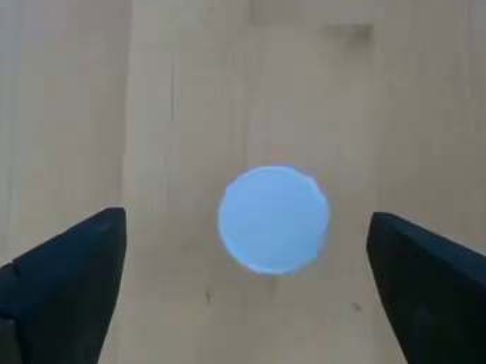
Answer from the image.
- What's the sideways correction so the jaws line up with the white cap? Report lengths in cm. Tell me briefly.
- Estimate: 0.6 cm right.
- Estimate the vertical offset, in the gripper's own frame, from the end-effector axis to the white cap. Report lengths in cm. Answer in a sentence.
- Move 0.5 cm up.
